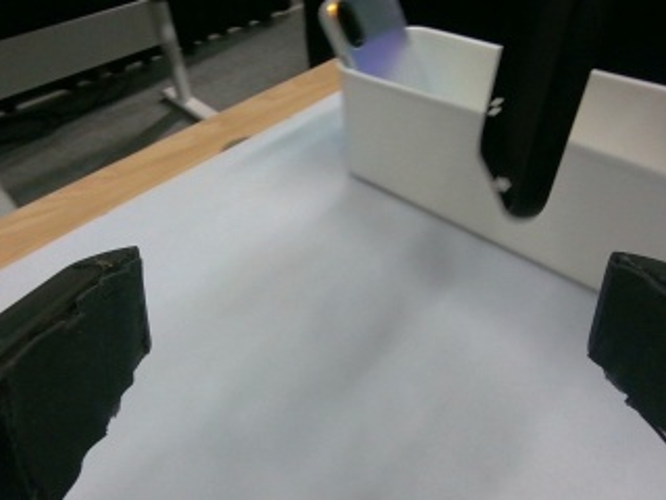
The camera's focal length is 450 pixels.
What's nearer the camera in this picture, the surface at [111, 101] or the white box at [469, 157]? the white box at [469, 157]
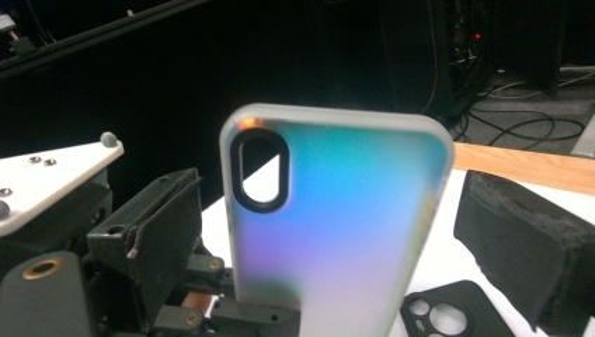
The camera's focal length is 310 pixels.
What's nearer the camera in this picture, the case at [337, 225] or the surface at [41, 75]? the case at [337, 225]
